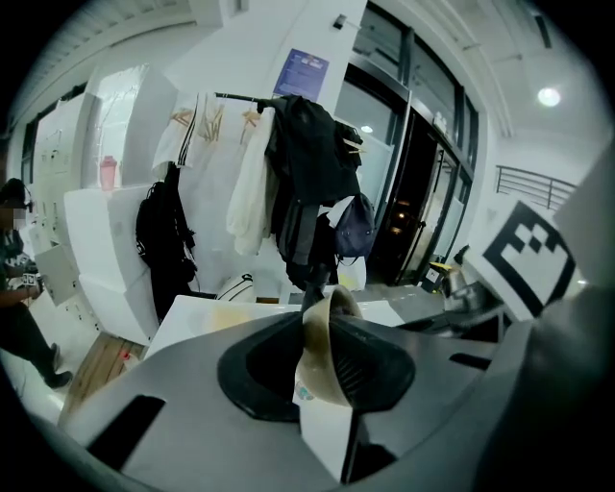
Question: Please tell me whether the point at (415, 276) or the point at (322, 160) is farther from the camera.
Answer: The point at (415, 276).

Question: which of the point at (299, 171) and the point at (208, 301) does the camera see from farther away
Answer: The point at (299, 171).

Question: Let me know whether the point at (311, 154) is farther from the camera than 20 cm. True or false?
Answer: True.

